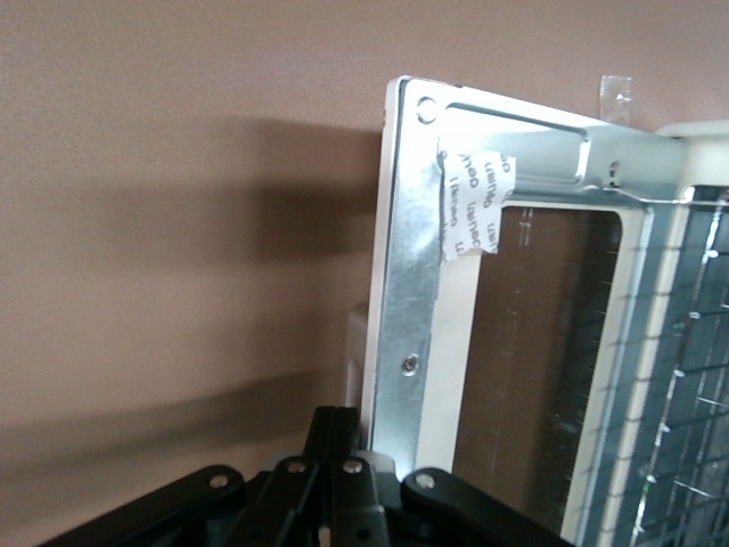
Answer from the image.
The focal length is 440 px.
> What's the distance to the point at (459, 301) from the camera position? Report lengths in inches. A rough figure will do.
6 inches
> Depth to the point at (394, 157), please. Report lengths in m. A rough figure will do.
0.12 meters
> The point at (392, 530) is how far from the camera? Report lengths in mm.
78 millimeters
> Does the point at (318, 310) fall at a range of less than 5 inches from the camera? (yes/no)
No
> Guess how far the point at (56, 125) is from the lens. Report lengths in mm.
136 millimeters
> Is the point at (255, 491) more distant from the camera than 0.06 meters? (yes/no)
Yes
